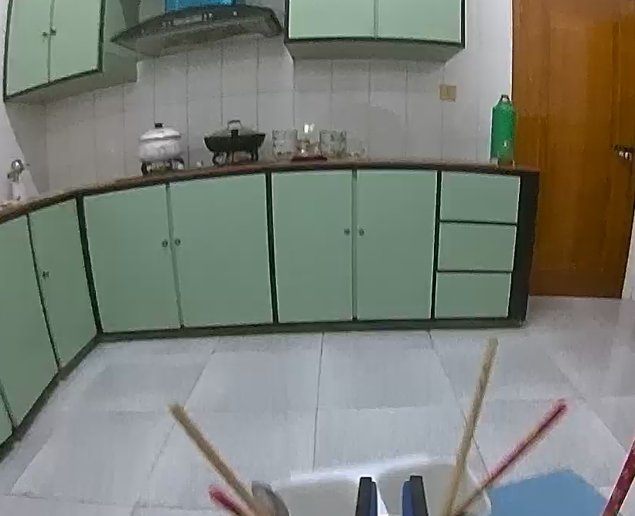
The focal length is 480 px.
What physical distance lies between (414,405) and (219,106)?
1845mm

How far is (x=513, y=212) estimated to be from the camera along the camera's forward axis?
200.6cm

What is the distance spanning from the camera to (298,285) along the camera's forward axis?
215.0 cm

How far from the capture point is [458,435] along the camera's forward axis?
1.341m

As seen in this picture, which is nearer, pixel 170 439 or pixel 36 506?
pixel 36 506

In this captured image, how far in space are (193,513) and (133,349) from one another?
121.4cm

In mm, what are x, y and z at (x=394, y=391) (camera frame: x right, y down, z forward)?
(271, 475, 1629)

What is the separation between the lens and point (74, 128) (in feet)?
8.206

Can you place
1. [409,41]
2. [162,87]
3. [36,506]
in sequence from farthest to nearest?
1. [162,87]
2. [409,41]
3. [36,506]

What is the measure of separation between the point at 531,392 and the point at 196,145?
2.059 m

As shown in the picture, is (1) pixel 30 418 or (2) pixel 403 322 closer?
(1) pixel 30 418

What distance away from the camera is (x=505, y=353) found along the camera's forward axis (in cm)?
188.1

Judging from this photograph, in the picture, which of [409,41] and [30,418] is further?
[409,41]

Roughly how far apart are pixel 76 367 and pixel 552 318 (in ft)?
7.796

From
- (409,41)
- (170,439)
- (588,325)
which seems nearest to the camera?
(170,439)

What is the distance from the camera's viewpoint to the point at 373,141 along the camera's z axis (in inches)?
97.67

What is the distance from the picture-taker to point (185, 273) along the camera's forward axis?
215.8 cm

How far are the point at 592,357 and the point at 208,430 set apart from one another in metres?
1.616

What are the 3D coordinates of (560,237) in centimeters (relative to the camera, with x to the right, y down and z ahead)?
(140.4, -17.6, 254.2)

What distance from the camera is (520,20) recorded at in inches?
89.03

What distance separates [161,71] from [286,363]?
1760mm

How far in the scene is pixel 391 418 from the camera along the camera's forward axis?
1465 mm

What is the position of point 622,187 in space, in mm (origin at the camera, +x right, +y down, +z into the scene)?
(1798, -526, 2449)
